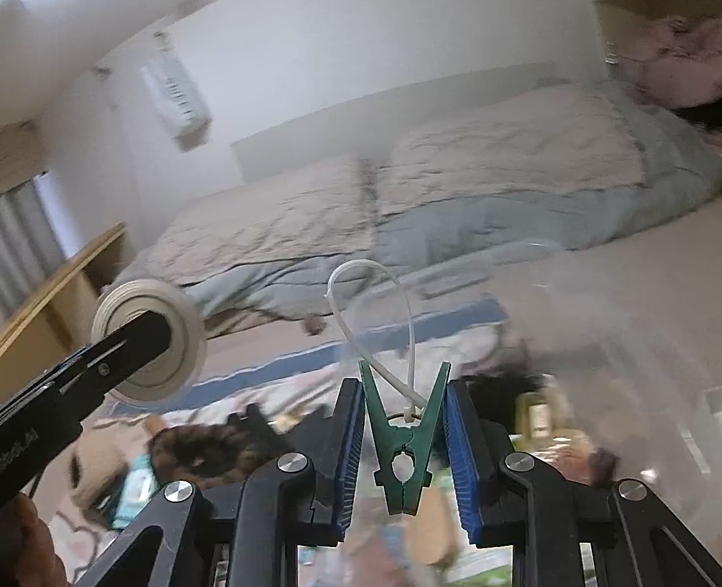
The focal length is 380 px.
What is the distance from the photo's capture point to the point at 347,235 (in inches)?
34.26

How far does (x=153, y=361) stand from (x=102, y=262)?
1.579 m

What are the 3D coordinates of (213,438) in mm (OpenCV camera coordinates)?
(-224, 213, 504)

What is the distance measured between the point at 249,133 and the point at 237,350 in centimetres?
73.8

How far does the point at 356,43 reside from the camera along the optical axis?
3.365ft

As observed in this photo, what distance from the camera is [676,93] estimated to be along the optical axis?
2.302 feet

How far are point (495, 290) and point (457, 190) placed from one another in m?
0.271

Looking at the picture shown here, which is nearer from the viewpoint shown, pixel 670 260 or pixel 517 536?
pixel 517 536

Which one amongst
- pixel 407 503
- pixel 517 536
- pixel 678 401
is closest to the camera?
pixel 517 536

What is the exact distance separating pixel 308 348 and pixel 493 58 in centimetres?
108.6

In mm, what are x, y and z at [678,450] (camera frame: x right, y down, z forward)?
(370, 191, 301)

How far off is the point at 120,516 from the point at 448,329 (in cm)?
66.2

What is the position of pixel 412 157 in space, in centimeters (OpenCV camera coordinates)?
(12.7, -34.8, 91.4)

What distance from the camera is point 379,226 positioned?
871mm

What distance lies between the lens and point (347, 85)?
3.597 ft

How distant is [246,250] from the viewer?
35.75 inches

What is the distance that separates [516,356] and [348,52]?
3.439ft

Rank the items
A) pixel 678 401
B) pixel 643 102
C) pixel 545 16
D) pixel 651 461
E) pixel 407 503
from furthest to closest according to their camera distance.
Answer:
pixel 545 16, pixel 643 102, pixel 678 401, pixel 651 461, pixel 407 503

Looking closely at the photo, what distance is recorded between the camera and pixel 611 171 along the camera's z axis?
28.32 inches

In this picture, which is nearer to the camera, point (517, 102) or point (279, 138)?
point (517, 102)

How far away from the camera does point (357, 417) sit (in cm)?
10.5

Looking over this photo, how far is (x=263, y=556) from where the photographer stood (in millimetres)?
53

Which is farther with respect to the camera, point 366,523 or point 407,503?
point 366,523
